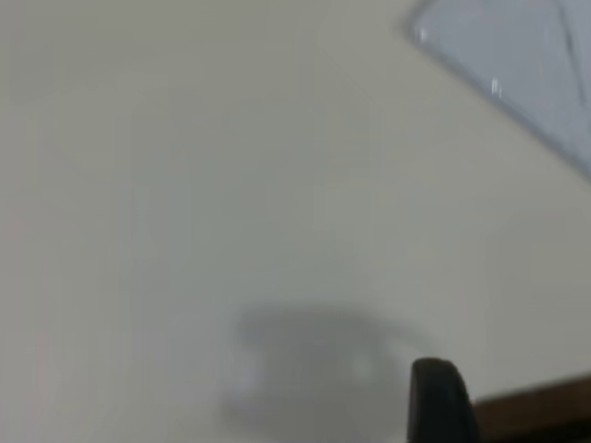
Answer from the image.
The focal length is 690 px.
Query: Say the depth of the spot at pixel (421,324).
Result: Roughly 55.0 centimeters
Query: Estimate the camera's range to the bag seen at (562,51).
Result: Roughly 56.8 centimeters
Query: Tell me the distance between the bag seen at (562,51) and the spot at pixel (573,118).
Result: Roughly 5.7 centimeters
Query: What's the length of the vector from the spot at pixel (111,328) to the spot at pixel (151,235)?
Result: Roughly 8.3 centimeters
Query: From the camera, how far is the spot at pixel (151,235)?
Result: Roughly 57.4 centimeters
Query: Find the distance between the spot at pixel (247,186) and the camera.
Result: Roughly 57.4 centimeters
